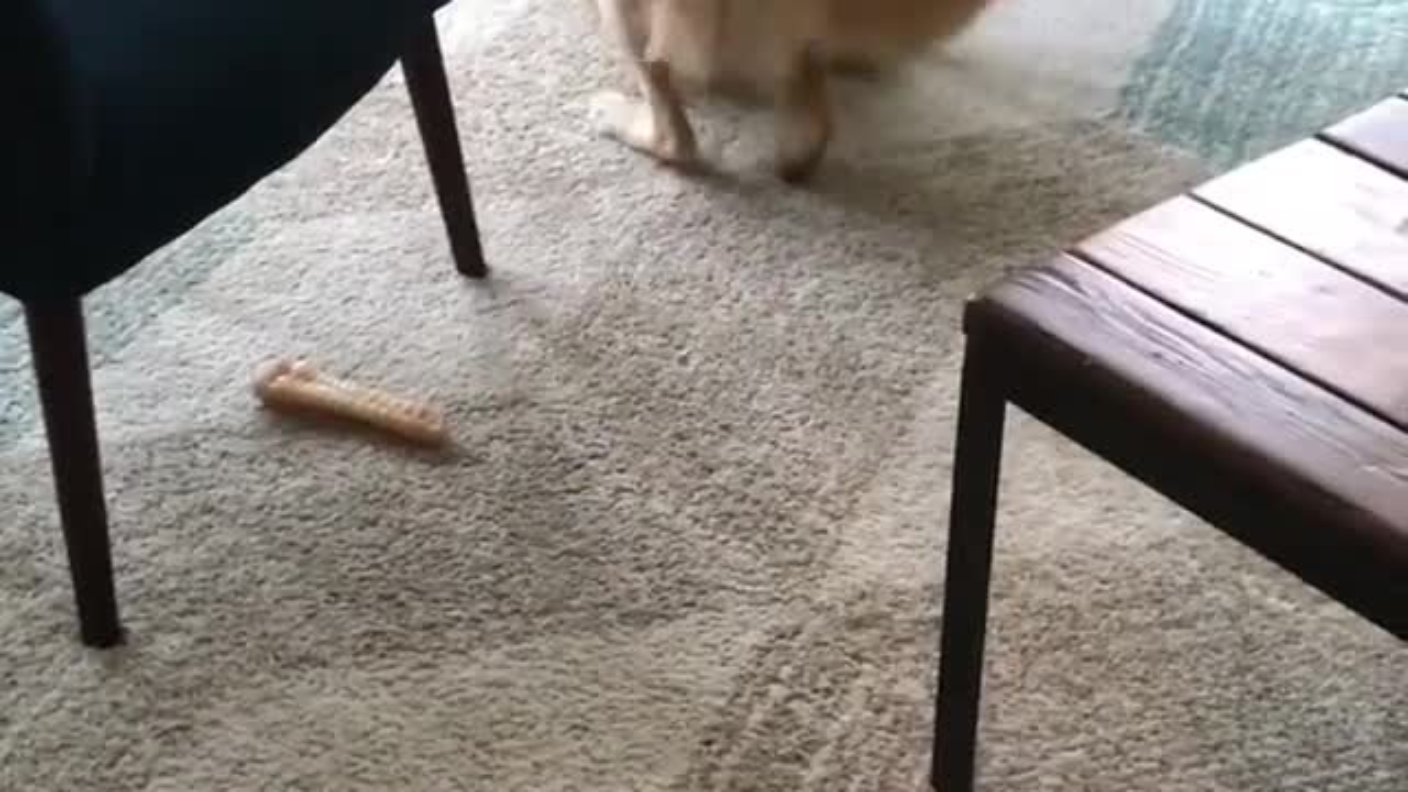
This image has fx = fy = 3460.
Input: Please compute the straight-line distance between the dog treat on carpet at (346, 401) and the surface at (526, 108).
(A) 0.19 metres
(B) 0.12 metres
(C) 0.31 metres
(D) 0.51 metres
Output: (D)
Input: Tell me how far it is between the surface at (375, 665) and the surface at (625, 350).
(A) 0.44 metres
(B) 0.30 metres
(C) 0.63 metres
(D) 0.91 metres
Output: (A)
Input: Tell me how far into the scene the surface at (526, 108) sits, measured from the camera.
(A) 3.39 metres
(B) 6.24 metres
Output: (A)
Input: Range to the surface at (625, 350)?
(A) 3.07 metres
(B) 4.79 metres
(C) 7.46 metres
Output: (A)
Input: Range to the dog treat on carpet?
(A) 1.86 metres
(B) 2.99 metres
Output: (B)
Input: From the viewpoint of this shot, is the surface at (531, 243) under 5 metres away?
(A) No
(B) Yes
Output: (B)
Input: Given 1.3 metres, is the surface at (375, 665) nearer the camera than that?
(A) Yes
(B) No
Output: (B)
